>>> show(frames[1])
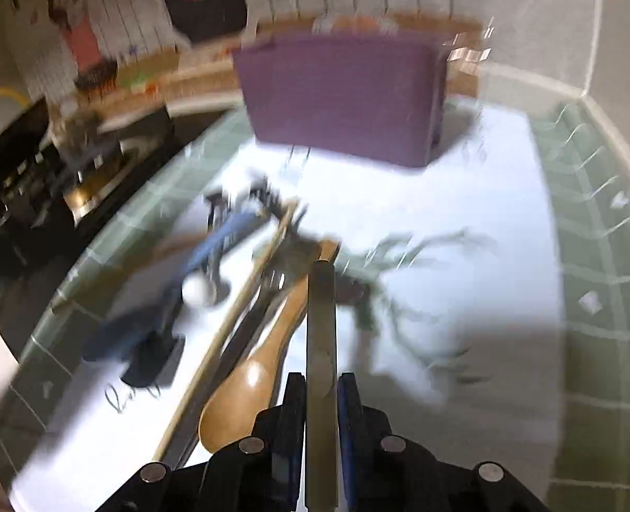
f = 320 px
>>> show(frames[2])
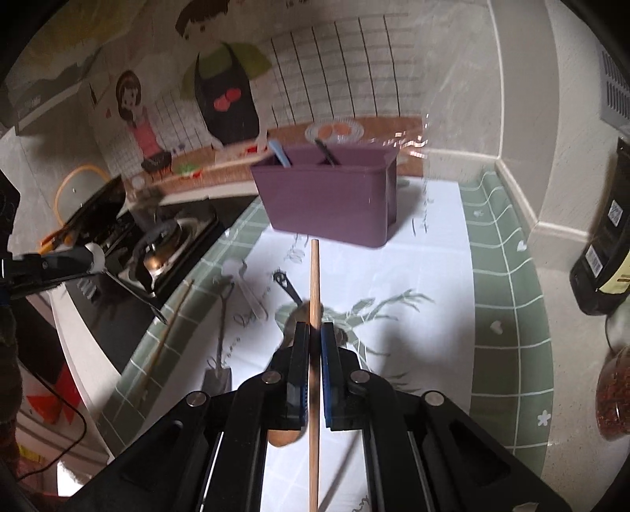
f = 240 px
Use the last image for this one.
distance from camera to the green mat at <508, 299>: 19.5 cm
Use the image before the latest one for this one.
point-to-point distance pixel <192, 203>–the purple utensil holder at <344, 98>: 15.9 cm
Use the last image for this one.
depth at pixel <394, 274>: 26.2 cm
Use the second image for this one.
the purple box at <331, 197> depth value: 27.3 cm
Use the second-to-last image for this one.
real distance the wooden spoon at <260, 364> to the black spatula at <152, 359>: 7.6 cm
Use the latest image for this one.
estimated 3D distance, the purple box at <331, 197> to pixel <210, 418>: 25.3 cm
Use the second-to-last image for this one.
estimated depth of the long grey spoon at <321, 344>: 11.8 cm
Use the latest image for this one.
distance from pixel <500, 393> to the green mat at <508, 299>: 10.3 cm
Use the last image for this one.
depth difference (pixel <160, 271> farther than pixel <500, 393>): 22.5 cm
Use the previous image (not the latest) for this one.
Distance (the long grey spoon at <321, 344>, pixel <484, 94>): 39.7 cm
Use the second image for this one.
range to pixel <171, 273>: 35.3 cm
